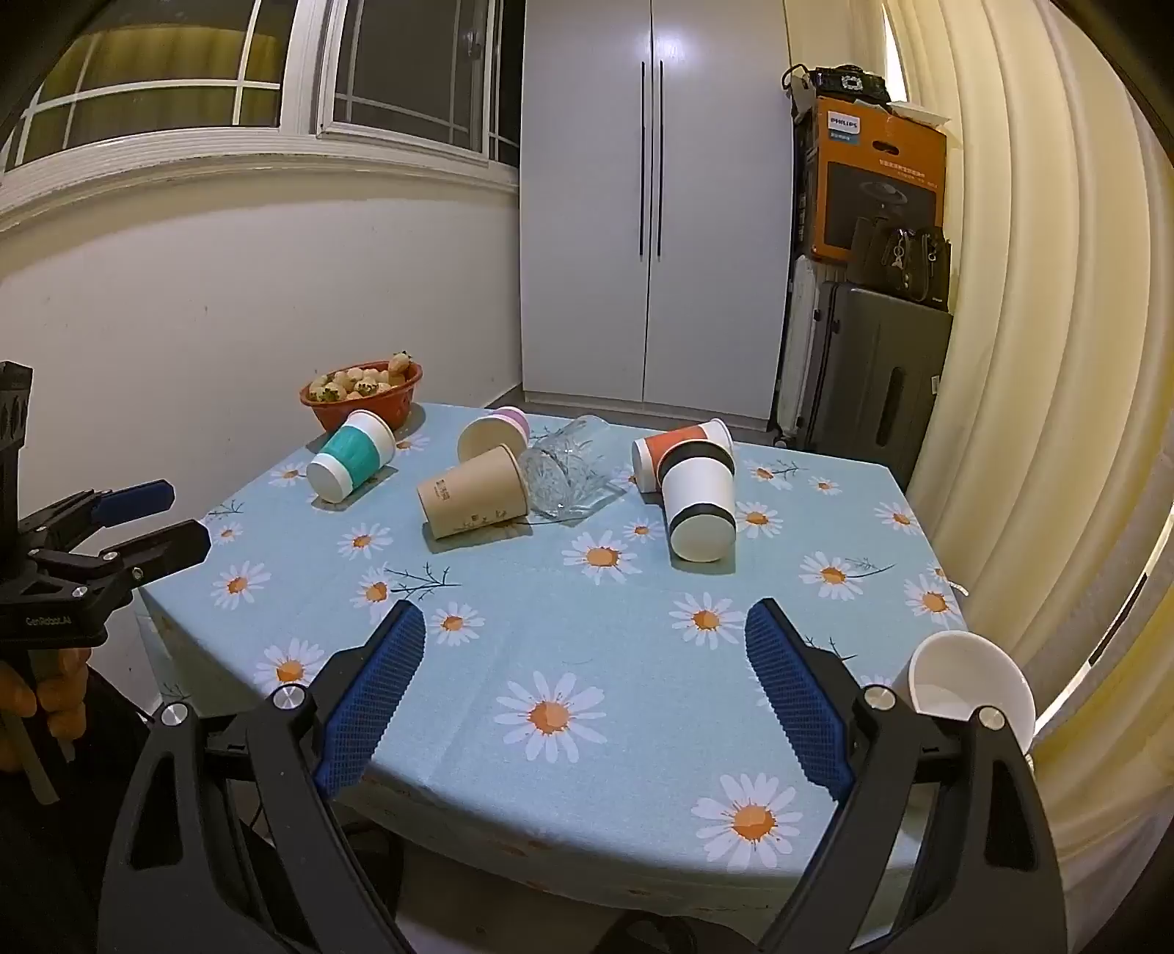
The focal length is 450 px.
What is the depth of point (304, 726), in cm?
6.3
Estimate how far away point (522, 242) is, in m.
1.555
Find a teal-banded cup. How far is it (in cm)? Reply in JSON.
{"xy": [360, 445], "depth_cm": 44.1}
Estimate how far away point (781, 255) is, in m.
1.318
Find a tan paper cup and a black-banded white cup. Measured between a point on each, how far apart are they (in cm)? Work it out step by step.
Tan paper cup: at (483, 492), depth ≈ 37.5 cm
Black-banded white cup: at (695, 475), depth ≈ 37.0 cm
Gap across the image ≈ 17.9 cm
Depth gap = 37.5 − 37.0 = 0.5 cm
Distance = √(gap across the image² + depth gap²) = √(17.9² + 0.5²) = 17.9 cm
